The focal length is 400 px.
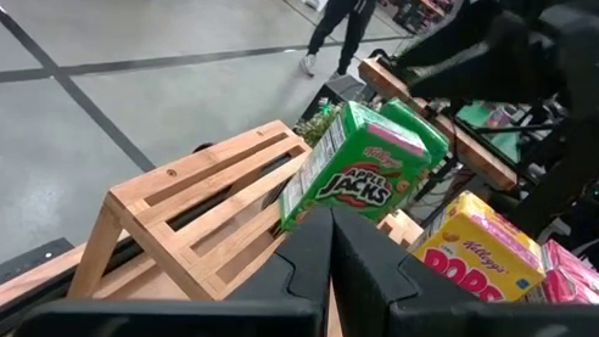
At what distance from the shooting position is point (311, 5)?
502.4cm

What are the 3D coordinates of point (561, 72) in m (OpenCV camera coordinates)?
(0.138, -0.051, 0.205)

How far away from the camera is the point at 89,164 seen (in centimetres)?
158.5

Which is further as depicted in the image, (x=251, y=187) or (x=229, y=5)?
(x=229, y=5)

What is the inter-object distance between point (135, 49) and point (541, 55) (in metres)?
2.516

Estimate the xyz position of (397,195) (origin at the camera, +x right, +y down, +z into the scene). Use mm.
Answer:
(83, 22, 337)

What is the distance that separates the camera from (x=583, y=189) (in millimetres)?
490

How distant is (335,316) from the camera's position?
0.318 meters

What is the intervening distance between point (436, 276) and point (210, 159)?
0.321m

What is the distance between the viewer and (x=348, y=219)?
0.093 metres

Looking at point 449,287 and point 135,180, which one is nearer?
point 449,287

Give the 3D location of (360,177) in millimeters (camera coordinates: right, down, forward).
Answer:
(50, 7, 326)

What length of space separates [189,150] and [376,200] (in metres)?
1.748

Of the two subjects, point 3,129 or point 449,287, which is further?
point 3,129

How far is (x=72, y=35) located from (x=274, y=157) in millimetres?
2222

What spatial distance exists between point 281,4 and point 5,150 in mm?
3821

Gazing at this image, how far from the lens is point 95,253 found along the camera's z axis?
32.2cm

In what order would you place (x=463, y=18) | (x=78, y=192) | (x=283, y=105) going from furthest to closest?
(x=283, y=105) > (x=78, y=192) > (x=463, y=18)

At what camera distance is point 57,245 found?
0.788m

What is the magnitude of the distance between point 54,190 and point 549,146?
72.55 inches

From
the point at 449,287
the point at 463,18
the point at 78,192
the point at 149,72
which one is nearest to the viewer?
the point at 449,287

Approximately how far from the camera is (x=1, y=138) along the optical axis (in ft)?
4.781

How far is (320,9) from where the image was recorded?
5004 mm
